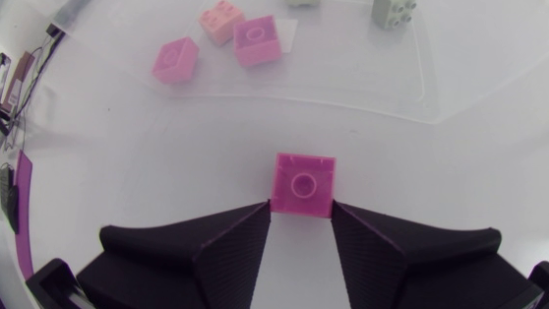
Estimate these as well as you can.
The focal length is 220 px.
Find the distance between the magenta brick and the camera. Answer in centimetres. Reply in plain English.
Seen from the camera, the magenta brick lies at a depth of 11.0 centimeters.
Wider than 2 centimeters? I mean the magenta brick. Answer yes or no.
Yes
